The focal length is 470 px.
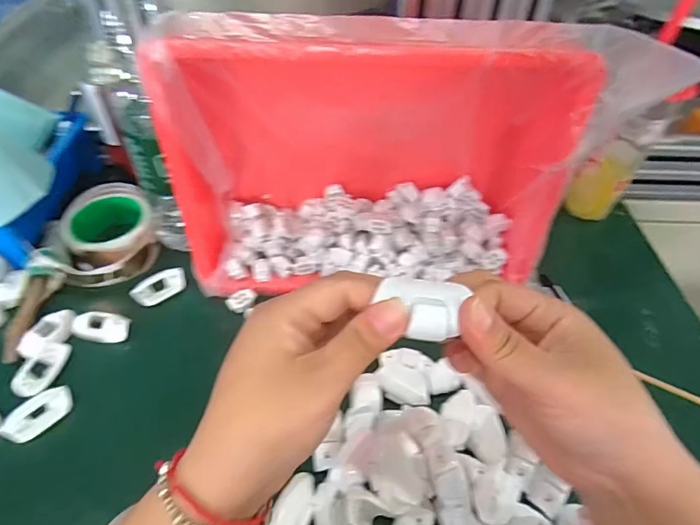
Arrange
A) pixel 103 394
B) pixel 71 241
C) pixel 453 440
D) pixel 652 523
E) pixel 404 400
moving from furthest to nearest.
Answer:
pixel 71 241 > pixel 103 394 > pixel 404 400 > pixel 453 440 > pixel 652 523

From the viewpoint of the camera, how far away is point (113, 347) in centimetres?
46.7

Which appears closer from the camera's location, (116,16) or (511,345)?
(511,345)

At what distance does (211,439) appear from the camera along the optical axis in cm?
19.9

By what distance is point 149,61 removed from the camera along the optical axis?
0.342 metres

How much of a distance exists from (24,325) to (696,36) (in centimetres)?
120.3

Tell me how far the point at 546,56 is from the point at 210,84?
25.0cm

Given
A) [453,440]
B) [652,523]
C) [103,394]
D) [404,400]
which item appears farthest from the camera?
[103,394]

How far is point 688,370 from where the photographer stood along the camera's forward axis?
17.48 inches

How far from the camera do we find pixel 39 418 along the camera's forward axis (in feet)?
1.340

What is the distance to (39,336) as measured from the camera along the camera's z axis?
0.443 m

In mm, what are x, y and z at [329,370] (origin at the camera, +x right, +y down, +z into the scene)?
(-9, 48, 206)

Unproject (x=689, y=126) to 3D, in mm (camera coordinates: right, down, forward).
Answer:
(582, -233, 801)

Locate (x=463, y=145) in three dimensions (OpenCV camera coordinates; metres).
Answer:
(0.110, -0.114, 0.454)

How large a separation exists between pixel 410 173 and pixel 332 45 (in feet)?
0.613

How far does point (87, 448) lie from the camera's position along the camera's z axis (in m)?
0.444

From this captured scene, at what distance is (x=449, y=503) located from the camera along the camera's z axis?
336 millimetres

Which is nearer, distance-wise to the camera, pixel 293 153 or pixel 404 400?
pixel 404 400

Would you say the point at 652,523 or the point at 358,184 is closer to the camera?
the point at 652,523

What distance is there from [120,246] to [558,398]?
1.560 ft

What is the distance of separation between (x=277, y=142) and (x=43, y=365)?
0.998 feet

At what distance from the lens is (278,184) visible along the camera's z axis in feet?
1.690

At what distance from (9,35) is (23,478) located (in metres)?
0.782
